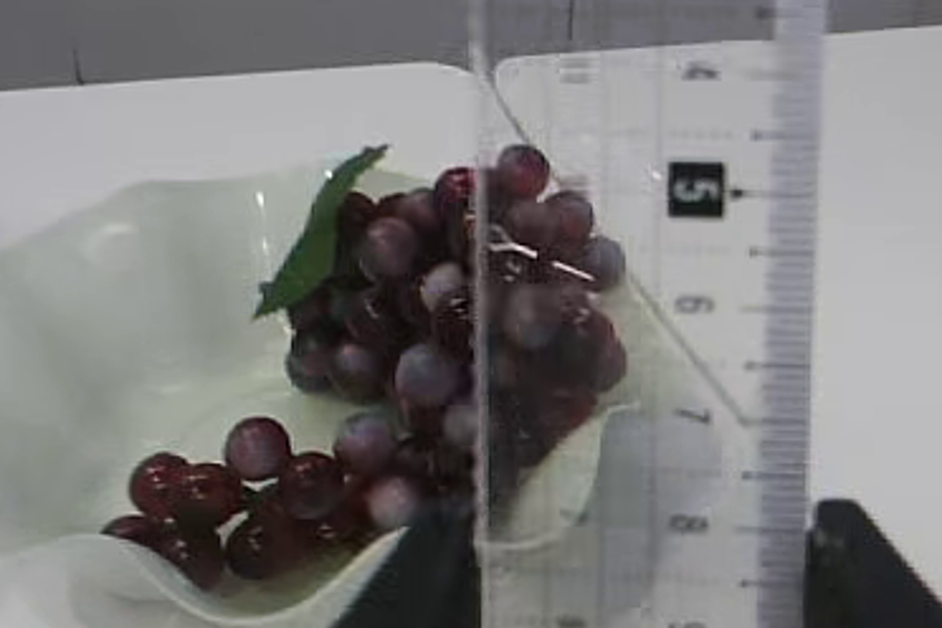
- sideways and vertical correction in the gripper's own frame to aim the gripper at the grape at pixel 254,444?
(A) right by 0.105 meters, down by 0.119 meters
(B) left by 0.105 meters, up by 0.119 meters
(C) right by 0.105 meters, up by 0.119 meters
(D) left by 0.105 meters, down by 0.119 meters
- (D)
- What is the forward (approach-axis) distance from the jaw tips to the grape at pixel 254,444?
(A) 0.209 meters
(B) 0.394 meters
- (A)
